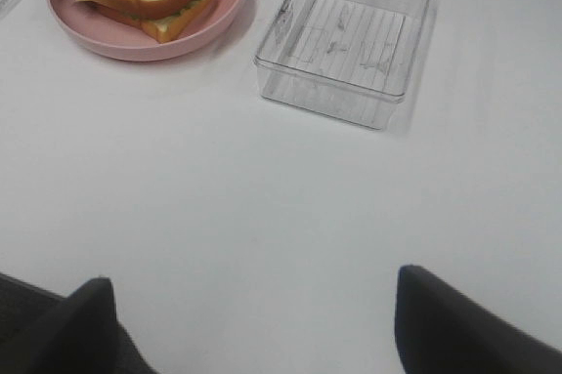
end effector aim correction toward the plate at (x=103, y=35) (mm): left by 139, up by 30
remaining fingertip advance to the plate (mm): 416
